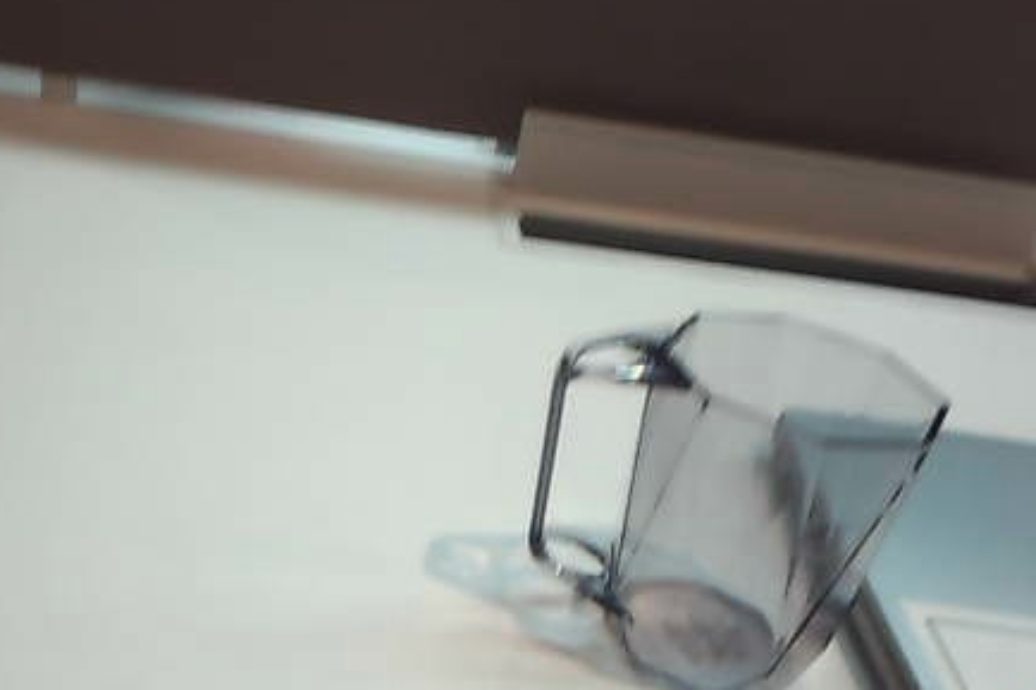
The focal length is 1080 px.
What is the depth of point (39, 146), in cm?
68.4
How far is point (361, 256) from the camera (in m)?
0.610
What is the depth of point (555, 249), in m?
0.668
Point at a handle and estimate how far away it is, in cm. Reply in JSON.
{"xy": [655, 368], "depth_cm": 31.3}
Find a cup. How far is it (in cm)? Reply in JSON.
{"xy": [786, 430], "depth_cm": 28.0}
